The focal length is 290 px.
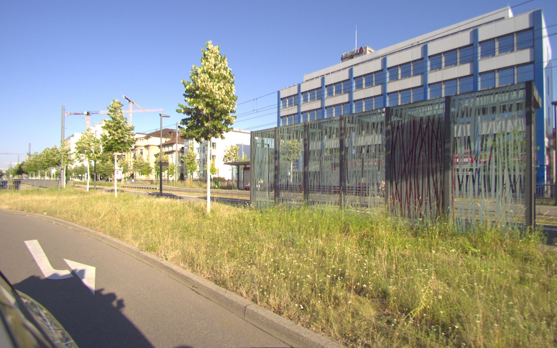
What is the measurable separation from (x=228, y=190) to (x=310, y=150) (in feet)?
81.7

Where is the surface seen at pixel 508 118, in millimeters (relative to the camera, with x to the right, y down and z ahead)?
(3966, -894, 4893)

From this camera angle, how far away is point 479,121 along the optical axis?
5214mm

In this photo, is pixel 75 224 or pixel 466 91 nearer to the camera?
pixel 466 91

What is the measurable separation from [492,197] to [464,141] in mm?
1090

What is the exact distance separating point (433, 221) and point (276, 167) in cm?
465

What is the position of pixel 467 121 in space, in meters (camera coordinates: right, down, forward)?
(3.58, -0.94, 5.37)

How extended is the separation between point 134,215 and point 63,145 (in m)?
27.8

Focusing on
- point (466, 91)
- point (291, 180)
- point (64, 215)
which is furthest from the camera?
point (64, 215)

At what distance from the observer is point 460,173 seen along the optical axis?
211 inches

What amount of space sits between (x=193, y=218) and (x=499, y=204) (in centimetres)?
772

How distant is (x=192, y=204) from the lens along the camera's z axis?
1203 cm

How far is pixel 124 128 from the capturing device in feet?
54.7

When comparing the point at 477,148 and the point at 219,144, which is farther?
the point at 219,144

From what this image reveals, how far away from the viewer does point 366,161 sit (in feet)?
22.3

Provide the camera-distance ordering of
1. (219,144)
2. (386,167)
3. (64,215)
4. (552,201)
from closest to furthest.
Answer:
(386,167) < (64,215) < (552,201) < (219,144)

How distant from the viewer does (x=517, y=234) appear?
4575 millimetres

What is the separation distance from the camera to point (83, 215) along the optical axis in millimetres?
10270

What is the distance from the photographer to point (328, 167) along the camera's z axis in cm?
765

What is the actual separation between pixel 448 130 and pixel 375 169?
5.41 ft

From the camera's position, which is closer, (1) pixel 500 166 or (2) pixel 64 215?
(1) pixel 500 166

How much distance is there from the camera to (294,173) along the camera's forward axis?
27.8 feet

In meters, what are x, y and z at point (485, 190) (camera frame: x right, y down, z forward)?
(3.74, 0.31, 5.13)
